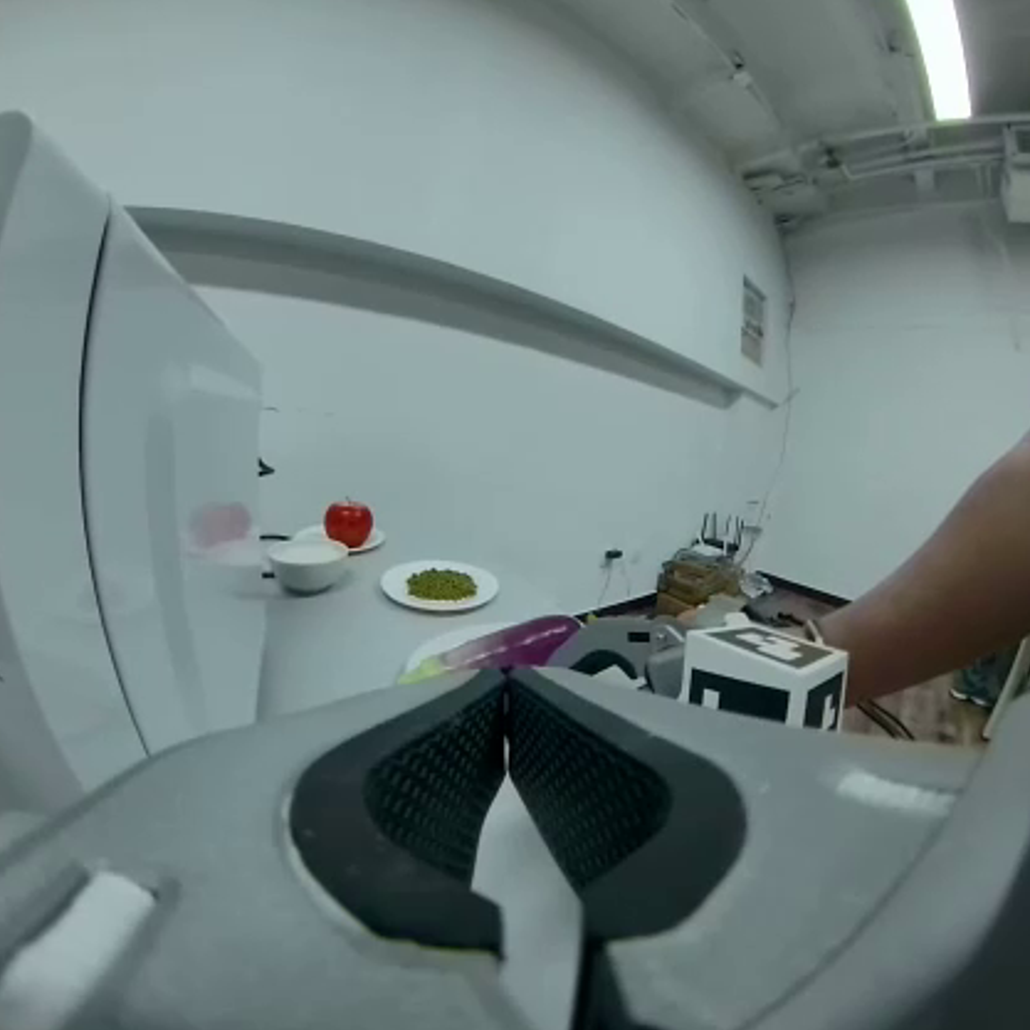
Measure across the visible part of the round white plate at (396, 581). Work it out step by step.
Actual span ≈ 15.1 cm
Edges: (381, 586), (497, 586)
Apparent span = 497 - 381 = 116 px
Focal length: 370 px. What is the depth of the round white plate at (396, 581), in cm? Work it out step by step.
Distance from the camera = focal length · actual span / apparent span = 370 · 15.1 / 116 = 48.2 cm
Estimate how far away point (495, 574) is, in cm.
55.4
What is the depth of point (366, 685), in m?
0.277
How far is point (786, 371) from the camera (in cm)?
256.3
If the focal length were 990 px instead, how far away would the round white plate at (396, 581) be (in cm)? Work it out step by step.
Distance from the camera = focal length · actual span / apparent span = 990 · 15.1 / 116 = 128.9 cm
